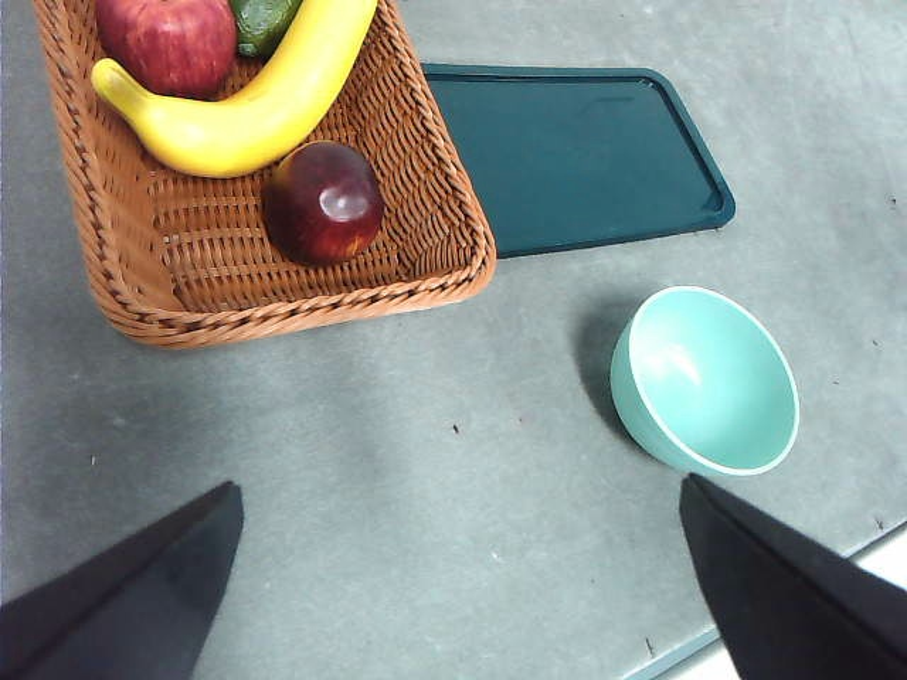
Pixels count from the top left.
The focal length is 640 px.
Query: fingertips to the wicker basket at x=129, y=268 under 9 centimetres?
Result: No
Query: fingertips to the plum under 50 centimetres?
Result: Yes
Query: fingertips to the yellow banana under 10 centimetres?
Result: No
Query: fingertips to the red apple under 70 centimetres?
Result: Yes
